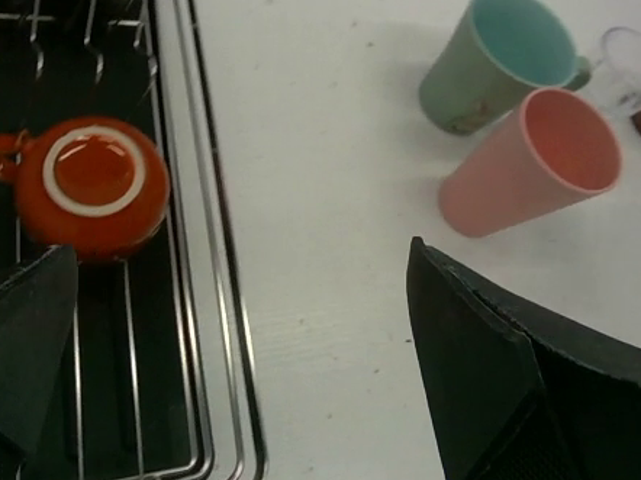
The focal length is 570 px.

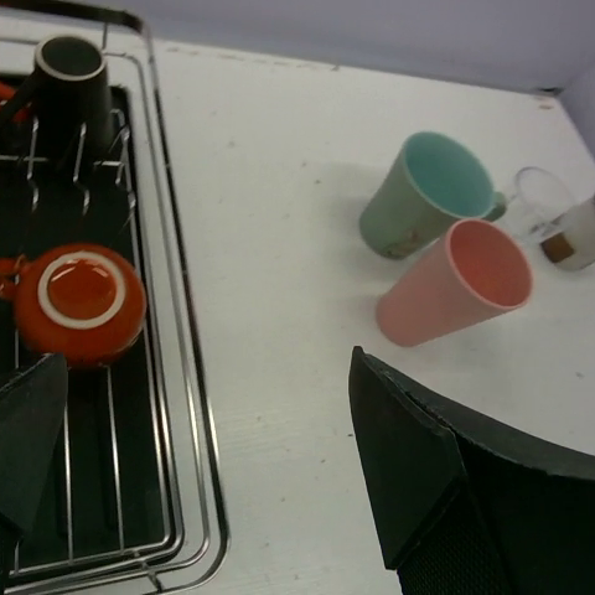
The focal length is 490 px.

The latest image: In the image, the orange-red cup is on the right.
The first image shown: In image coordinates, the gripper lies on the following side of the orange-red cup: left.
